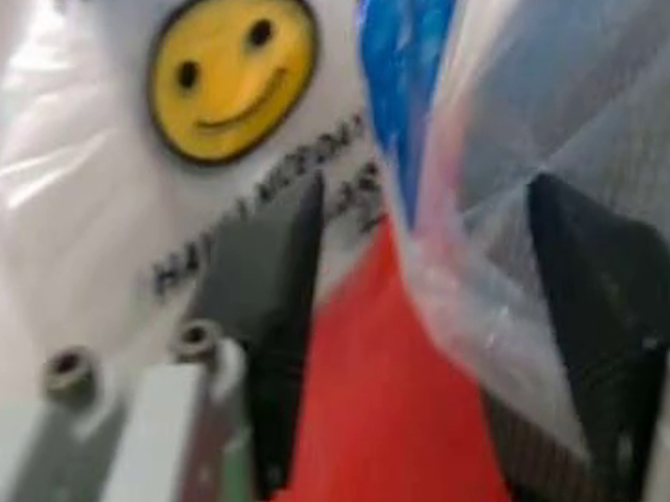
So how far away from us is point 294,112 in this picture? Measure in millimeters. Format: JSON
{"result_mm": 436}
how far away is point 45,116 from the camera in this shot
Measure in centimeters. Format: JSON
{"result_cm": 35.2}
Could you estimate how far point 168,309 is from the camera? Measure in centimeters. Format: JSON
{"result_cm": 40.4}
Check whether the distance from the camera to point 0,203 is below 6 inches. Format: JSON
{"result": false}
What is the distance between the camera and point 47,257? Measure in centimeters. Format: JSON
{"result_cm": 36.6}
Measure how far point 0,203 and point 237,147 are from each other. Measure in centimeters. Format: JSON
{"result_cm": 14.2}
